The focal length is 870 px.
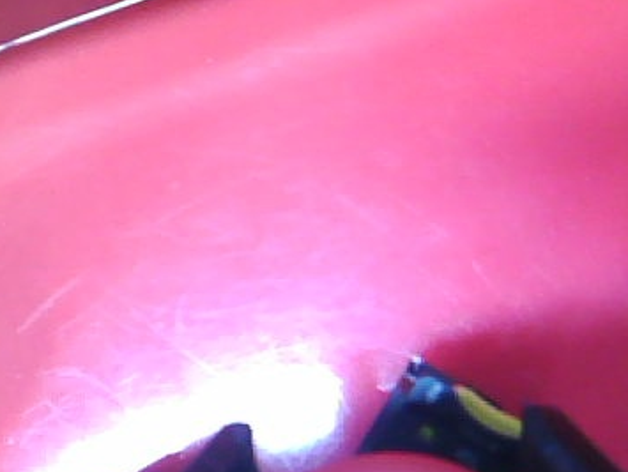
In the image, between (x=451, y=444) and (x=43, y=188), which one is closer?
(x=451, y=444)

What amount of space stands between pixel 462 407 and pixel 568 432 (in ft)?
0.14

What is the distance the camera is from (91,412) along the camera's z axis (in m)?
0.18

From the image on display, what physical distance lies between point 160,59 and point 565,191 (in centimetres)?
9.0

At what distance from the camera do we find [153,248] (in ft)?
0.61

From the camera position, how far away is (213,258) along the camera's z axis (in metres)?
0.18

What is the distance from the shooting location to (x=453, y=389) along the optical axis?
0.15 meters

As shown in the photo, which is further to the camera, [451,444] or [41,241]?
[41,241]

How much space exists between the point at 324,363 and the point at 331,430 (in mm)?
14

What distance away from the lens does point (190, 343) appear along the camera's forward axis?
183mm

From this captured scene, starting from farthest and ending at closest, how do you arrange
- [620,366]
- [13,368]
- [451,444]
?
[13,368], [620,366], [451,444]

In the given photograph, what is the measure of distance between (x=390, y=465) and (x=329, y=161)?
0.314ft

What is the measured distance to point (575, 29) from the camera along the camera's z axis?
176 mm

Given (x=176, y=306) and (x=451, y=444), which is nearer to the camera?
(x=451, y=444)

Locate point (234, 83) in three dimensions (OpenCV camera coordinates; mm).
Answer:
(-17, -32, 187)

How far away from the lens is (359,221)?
0.590ft

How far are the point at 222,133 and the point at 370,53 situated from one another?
0.04 m

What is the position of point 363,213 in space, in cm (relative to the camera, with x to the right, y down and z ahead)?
(1.0, -0.5, 18.0)

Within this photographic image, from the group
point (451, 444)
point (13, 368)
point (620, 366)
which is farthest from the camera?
point (13, 368)

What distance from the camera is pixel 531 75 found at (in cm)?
17.7

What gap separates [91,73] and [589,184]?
0.11 meters

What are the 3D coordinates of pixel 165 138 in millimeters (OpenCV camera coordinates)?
(-31, -21, 188)

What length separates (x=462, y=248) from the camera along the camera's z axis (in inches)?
6.92
